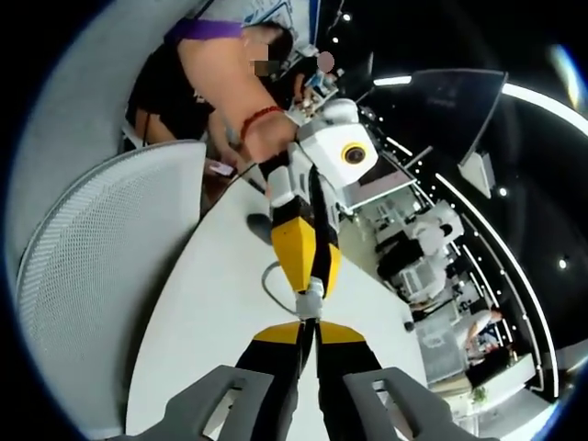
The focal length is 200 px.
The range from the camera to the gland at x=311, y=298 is 0.12 m.
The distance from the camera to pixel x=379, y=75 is 2.72 m.
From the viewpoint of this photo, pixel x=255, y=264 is 0.40 m away.
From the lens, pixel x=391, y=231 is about 4.06 m away.
